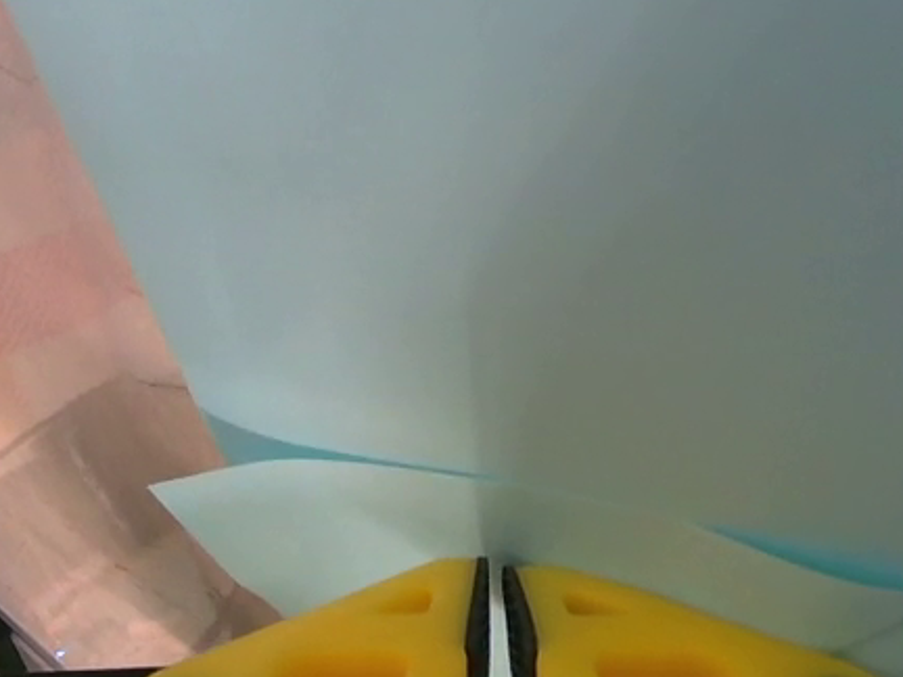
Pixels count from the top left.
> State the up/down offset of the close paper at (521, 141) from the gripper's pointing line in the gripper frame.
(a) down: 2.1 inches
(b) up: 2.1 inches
(b)
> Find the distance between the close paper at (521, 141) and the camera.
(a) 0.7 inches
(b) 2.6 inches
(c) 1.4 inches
(b)
